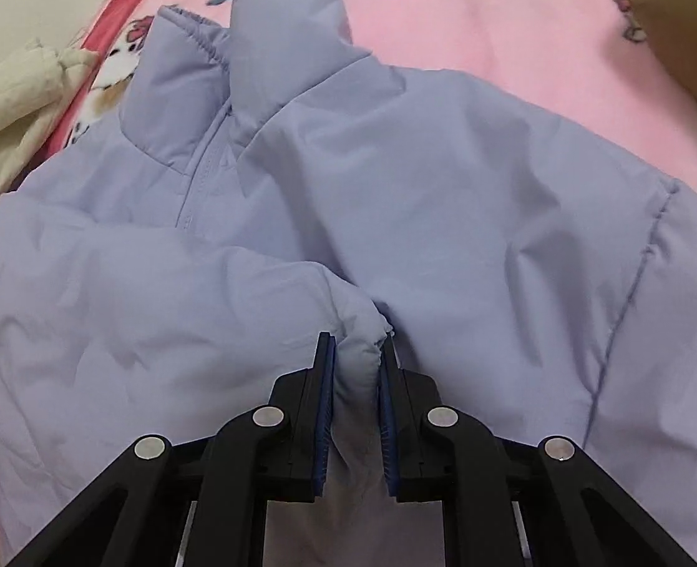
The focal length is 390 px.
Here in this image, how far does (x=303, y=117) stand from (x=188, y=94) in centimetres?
9.8

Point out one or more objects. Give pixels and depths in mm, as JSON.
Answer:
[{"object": "pink fleece blanket", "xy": [479, 13], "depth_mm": 214}]

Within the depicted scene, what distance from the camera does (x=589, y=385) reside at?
114 mm

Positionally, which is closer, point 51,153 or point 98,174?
point 98,174

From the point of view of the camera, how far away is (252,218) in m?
0.176

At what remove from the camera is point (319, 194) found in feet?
0.482

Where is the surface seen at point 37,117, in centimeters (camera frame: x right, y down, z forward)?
(-37.3, -18.7, 31.1)

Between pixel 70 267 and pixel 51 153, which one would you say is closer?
pixel 70 267

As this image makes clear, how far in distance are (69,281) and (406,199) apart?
180mm

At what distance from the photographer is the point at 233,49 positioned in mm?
179

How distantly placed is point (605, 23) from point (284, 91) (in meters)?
0.237

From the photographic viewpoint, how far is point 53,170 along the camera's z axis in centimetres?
21.3

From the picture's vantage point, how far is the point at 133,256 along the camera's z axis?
173 millimetres

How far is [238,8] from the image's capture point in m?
0.168

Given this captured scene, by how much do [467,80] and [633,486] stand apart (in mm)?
184

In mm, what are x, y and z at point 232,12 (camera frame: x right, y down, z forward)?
(-68, -154, 173)

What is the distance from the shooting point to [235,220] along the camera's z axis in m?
0.179

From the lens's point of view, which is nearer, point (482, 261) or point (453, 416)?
point (453, 416)
